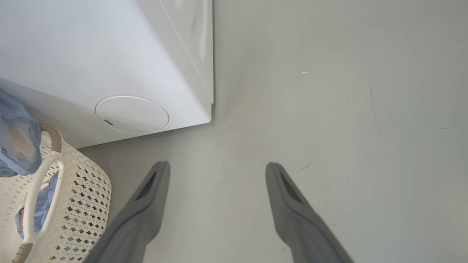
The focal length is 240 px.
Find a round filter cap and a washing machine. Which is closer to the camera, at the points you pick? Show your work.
Round filter cap: at (132, 115), depth ≈ 35.8 cm
Washing machine: at (91, 41), depth ≈ 24.0 cm
Comparison: 24.0 < 35.8
Answer: washing machine
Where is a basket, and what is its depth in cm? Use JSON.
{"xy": [86, 208], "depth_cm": 33.4}
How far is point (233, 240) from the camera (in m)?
0.31
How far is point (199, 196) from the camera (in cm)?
35.5
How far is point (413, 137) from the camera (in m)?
0.29
